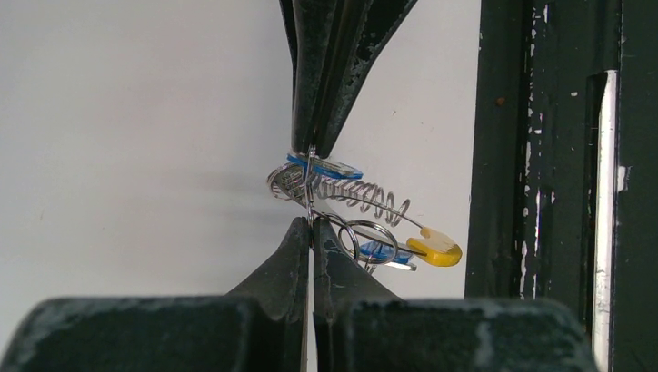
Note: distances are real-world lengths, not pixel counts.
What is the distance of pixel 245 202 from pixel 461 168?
21.1cm

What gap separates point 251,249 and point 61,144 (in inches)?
12.60

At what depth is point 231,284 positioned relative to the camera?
0.40 m

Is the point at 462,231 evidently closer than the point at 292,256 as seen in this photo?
No

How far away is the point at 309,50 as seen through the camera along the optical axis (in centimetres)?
9.9

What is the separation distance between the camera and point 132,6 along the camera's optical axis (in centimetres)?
48.4

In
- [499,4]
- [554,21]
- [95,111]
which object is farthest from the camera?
[95,111]

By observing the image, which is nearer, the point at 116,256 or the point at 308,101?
the point at 308,101

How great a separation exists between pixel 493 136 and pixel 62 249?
0.52 m

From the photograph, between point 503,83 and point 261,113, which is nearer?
point 503,83

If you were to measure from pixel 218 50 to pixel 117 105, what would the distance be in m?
0.15

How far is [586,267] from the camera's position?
11.64 inches

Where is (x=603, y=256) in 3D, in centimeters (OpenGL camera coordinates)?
(20.1, -5.2, -29.2)

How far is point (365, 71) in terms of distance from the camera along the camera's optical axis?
4.11 inches

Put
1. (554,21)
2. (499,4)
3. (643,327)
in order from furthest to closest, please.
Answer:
(499,4)
(554,21)
(643,327)

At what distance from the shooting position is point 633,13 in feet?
0.98

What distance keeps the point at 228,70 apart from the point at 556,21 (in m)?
0.31

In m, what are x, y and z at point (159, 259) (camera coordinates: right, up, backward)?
(-0.189, -0.082, -0.432)

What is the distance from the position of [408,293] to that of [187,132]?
290 mm

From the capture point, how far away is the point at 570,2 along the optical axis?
0.32 metres

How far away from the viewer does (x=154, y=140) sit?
451mm

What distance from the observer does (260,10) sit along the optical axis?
41.8 centimetres

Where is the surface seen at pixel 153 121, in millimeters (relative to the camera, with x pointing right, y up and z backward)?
(-208, 77, -454)
